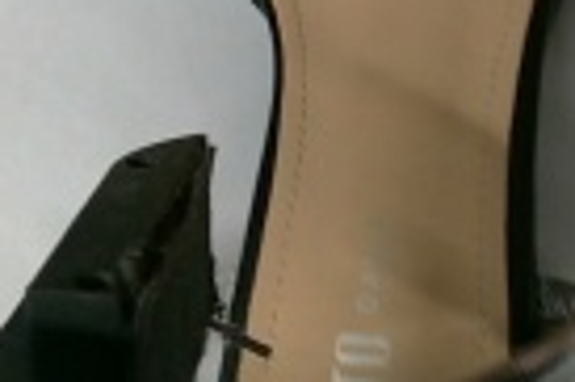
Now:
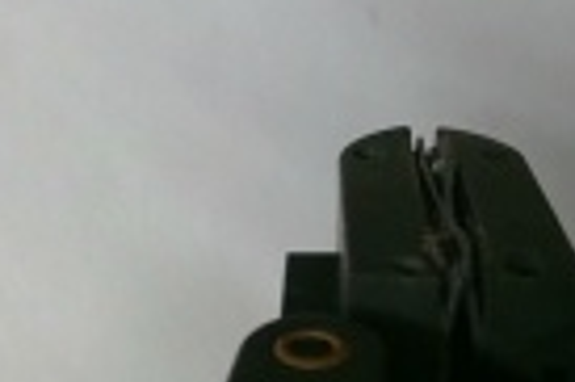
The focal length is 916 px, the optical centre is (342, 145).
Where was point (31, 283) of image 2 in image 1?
[17, 231]
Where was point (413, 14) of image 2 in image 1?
out of view
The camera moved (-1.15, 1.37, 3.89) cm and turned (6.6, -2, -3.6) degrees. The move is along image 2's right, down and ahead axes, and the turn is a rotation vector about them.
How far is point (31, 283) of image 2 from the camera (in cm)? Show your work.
Same point in image 1: (17, 231)
Lens distortion: small
With the camera's turn undone = (17, 231) rotated by (-6.6, 2, 3.6) degrees = (40, 317)
Parallax in y = 317 - 283 = 34 px
Pixels from centre = 317 - 145 = 172 px
Depth = (focal length · move down - pixels from centre · move ahead) / parallax = (916 · 1.37 - 172 · 3.89) / 34 = (1254.92 - 669.08) / 34 = 585.84 / 34 = 17.2 cm
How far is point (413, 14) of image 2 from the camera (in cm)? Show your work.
Same point in image 1: out of view, so can't triangulate
Depth ≈ 17.3 cm
